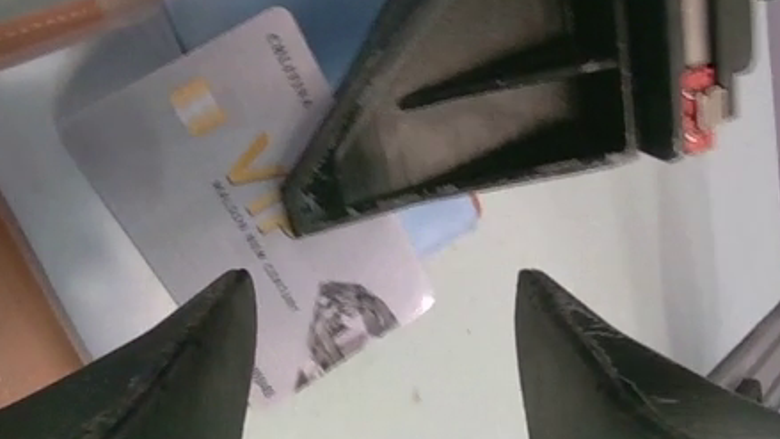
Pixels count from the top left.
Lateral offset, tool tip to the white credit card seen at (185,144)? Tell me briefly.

Maybe 4.3 centimetres left.

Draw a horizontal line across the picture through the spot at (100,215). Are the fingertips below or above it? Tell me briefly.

In the picture, the fingertips are below the spot at (100,215).

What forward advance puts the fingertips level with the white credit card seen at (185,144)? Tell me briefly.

The white credit card seen at (185,144): 3.3 centimetres.

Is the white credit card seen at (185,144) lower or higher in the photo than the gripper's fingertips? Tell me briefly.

In the photo, the white credit card seen at (185,144) appears higher than the gripper's fingertips.

